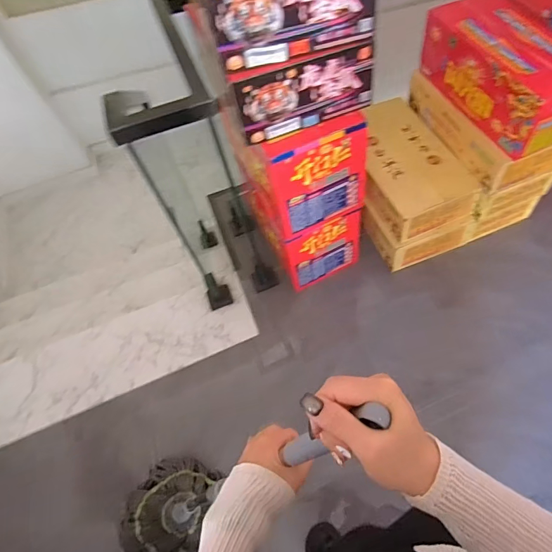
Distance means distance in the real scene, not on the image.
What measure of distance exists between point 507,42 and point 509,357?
1132mm

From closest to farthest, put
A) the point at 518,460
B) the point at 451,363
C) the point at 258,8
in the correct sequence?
the point at 258,8 → the point at 518,460 → the point at 451,363

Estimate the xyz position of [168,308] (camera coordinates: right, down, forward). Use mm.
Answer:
(-393, 118, 1672)

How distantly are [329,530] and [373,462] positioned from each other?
3.673 feet

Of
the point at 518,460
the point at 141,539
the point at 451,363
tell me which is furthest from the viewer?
the point at 451,363

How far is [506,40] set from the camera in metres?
1.180

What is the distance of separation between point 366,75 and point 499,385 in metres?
1.224

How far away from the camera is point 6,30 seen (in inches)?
90.82

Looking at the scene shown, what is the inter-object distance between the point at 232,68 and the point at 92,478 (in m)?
1.606

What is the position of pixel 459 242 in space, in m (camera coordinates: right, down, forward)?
(0.776, -0.145, 1.576)

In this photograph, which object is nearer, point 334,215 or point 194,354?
point 334,215

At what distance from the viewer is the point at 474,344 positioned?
61.14 inches

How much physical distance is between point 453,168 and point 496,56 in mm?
412

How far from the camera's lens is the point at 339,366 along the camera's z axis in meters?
1.735

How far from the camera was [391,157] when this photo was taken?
1.492 m

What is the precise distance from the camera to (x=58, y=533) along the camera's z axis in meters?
1.669

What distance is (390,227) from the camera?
4.920 ft

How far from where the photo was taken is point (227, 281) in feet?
5.739

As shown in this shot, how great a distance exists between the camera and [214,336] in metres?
1.648

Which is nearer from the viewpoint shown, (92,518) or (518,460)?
(518,460)

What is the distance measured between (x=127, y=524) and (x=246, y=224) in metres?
1.051

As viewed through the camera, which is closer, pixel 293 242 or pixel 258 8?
pixel 258 8

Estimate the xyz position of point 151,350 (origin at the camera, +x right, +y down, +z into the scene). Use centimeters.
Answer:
(-44.4, 26.8, 163.7)
